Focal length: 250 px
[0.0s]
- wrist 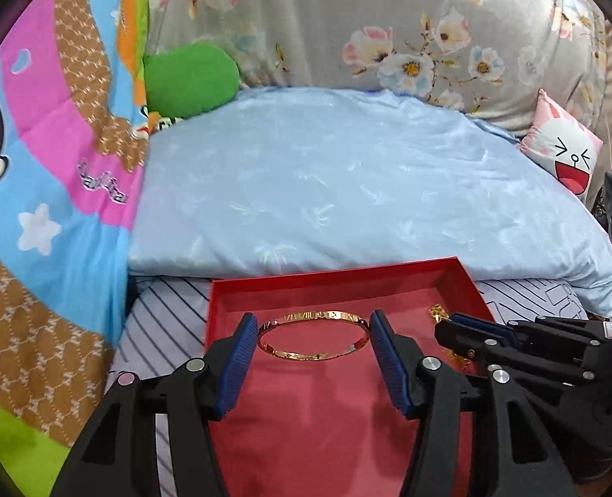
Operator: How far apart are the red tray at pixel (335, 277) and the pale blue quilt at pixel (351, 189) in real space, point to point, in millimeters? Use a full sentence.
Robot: The distance of the red tray at pixel (335, 277) from the pale blue quilt at pixel (351, 189) is about 158mm.
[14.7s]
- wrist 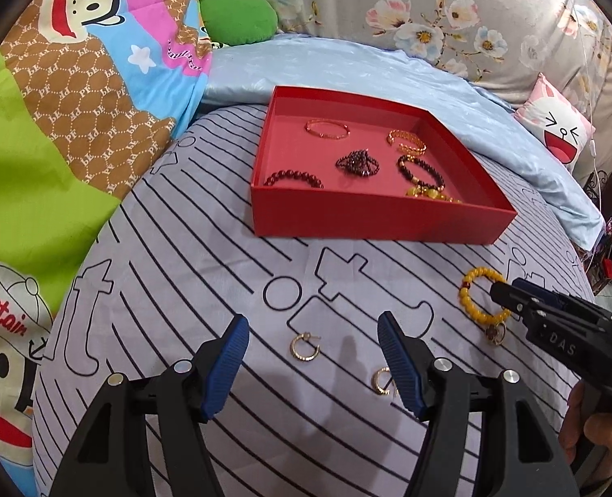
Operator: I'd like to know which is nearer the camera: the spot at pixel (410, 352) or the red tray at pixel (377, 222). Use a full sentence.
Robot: Out of the spot at pixel (410, 352) and the red tray at pixel (377, 222), closest to the camera is the spot at pixel (410, 352).
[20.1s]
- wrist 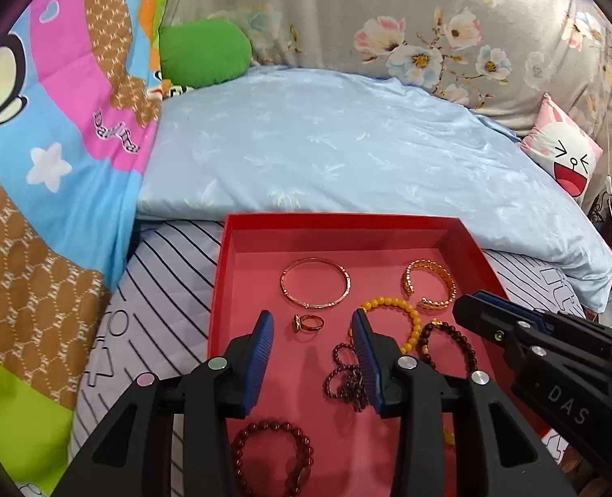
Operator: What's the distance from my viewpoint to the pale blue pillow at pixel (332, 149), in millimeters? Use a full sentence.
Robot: The pale blue pillow at pixel (332, 149) is at a depth of 334mm.
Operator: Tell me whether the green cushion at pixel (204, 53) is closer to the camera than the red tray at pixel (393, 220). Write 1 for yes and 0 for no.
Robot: 0
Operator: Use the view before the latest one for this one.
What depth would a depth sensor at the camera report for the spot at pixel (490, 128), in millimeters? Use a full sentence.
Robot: The z-distance from the camera to the spot at pixel (490, 128) is 422mm.
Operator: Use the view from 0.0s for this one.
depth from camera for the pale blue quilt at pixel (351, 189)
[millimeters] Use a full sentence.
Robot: The camera is separated from the pale blue quilt at pixel (351, 189) by 329mm.
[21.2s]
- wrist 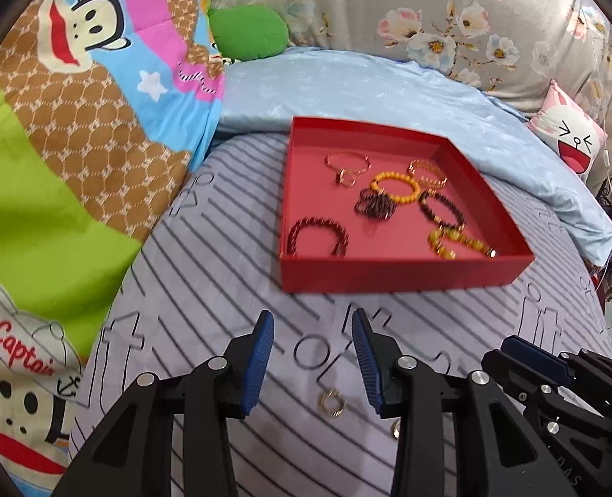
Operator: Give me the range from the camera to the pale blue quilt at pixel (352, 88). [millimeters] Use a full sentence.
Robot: The pale blue quilt at pixel (352, 88) appears at a camera distance of 467mm.
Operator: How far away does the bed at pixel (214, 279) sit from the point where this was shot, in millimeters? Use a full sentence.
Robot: The camera is separated from the bed at pixel (214, 279) by 199mm.
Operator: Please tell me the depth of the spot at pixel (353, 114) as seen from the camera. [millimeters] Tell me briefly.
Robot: The spot at pixel (353, 114) is at a depth of 357mm.
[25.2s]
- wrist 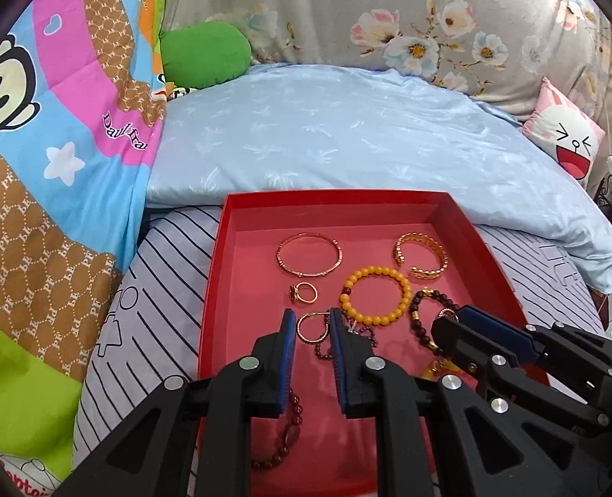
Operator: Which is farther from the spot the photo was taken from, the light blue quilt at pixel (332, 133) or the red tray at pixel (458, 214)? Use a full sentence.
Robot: Of the light blue quilt at pixel (332, 133) and the red tray at pixel (458, 214), the camera is farther from the light blue quilt.
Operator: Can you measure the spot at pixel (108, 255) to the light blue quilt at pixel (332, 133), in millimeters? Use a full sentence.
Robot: Going straight from the spot at pixel (108, 255) to the light blue quilt at pixel (332, 133) covers 349mm.
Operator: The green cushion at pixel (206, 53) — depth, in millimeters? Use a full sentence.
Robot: As far as I can tell, the green cushion at pixel (206, 53) is 560mm from the camera.
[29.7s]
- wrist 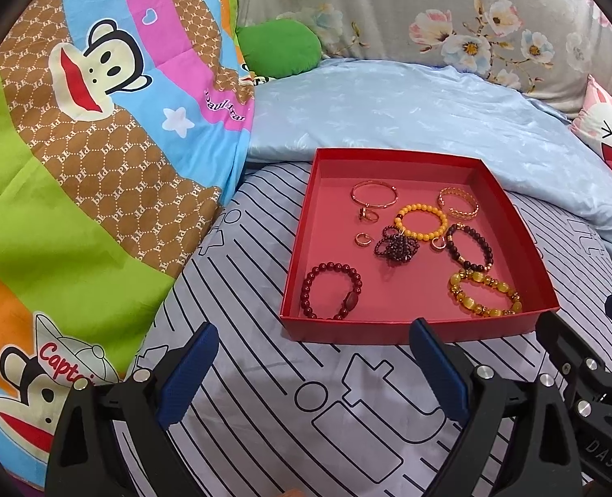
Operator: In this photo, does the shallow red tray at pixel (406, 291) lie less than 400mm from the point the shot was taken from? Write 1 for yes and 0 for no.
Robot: 1
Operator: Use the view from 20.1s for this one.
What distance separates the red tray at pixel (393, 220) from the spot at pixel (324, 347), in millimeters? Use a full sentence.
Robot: The red tray at pixel (393, 220) and the spot at pixel (324, 347) sit about 133mm from each other.
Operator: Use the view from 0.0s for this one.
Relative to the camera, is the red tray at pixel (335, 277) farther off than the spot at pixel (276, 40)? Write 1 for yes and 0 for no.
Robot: 0
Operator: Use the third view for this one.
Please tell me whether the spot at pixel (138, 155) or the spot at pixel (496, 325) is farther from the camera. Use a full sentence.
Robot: For the spot at pixel (138, 155) versus the spot at pixel (496, 325), the deeper object is the spot at pixel (138, 155).
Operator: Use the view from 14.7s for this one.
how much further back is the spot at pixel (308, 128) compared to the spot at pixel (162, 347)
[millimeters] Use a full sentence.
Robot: The front-to-back separation from the spot at pixel (162, 347) back to the spot at pixel (308, 128) is 177mm.
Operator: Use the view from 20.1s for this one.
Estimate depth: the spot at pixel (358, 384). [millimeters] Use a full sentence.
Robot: The spot at pixel (358, 384) has a depth from the camera of 158mm.
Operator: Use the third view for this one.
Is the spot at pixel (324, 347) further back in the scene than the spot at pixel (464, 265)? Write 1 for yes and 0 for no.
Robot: 0
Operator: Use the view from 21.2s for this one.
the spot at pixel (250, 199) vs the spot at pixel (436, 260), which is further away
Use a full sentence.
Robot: Of the spot at pixel (250, 199) and the spot at pixel (436, 260), the more distant from the viewpoint is the spot at pixel (250, 199).
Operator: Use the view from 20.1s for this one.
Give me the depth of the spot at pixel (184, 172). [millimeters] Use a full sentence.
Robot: In camera coordinates, the spot at pixel (184, 172) has a depth of 261mm.
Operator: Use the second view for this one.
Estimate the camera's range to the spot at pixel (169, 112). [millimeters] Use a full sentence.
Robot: The camera sees the spot at pixel (169, 112) at a depth of 288mm.
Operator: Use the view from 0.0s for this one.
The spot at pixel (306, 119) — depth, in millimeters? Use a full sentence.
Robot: Seen from the camera, the spot at pixel (306, 119) lies at a depth of 553mm.
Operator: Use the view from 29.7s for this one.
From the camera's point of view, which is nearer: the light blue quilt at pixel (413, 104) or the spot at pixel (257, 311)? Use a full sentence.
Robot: The light blue quilt at pixel (413, 104) and the spot at pixel (257, 311) differ in depth, and the closer of them is the spot at pixel (257, 311).
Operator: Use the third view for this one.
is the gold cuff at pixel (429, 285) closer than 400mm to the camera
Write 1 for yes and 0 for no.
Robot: 1
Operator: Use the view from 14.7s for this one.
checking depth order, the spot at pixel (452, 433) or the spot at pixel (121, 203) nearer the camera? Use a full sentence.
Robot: Of the spot at pixel (121, 203) and the spot at pixel (452, 433), the one nearer the lens is the spot at pixel (452, 433).
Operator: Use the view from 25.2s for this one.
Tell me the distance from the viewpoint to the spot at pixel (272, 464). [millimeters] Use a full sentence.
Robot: The distance from the camera to the spot at pixel (272, 464) is 118mm.
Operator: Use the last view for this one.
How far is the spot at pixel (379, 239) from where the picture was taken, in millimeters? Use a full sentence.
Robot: From where the picture was taken, the spot at pixel (379, 239) is about 266mm away.
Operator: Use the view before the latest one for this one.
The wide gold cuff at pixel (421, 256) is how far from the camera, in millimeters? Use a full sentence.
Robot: The distance between the lens and the wide gold cuff at pixel (421, 256) is 245mm.
